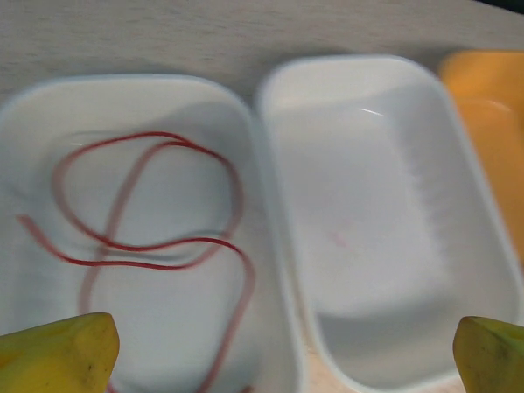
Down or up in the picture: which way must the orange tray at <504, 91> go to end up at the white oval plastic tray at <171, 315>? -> down
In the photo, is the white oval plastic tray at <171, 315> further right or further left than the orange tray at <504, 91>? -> left
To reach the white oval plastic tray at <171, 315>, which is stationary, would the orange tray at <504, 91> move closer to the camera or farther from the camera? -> closer
